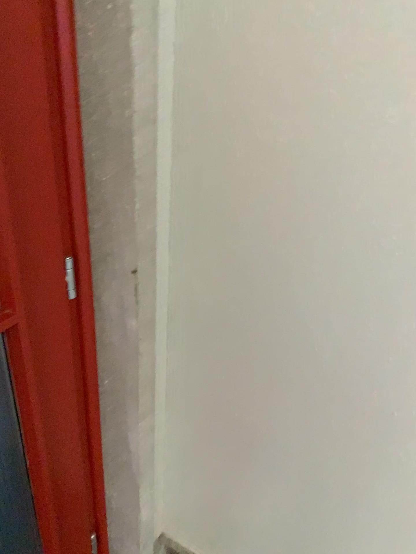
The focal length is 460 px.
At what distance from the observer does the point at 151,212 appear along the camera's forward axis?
0.92 metres

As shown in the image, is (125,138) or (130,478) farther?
(130,478)

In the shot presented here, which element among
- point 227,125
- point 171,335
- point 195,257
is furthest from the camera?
point 171,335

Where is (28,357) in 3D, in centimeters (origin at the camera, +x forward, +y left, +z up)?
(83, 32, -15)

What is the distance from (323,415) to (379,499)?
23 centimetres

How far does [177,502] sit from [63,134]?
115 cm

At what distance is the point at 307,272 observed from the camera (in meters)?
0.89

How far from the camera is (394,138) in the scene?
72 centimetres

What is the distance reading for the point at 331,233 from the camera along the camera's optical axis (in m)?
0.84

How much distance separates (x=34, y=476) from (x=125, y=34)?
2.83ft

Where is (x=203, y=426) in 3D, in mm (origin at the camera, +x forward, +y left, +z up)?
(1222, 9, -411)

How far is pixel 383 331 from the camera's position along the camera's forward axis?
33.8 inches

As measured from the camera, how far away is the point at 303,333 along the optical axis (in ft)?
3.11

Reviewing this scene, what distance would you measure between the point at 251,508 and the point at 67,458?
0.52 m

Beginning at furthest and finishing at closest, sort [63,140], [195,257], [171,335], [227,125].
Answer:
[171,335]
[195,257]
[227,125]
[63,140]

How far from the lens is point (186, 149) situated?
0.93 meters

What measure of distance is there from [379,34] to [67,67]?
0.48 meters

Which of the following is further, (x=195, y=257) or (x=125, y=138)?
(x=195, y=257)

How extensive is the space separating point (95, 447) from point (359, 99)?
1.01 meters

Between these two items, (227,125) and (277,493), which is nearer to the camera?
(227,125)

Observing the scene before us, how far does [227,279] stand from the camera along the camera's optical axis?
100 cm

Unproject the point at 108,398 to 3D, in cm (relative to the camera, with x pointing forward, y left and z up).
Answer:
(110, 24, -30)

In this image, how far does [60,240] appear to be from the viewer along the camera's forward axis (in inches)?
33.7
